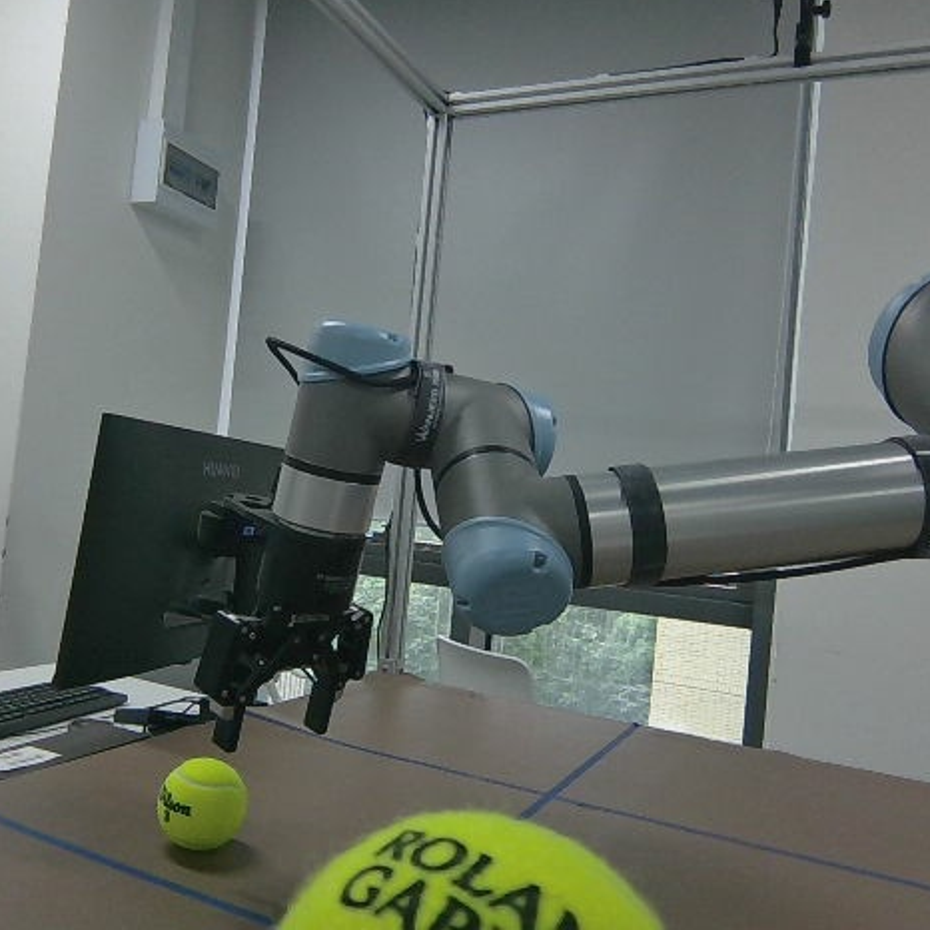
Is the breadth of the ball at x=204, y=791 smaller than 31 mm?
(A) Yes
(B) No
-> (B) No
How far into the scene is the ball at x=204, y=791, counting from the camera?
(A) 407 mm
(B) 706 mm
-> (B) 706 mm
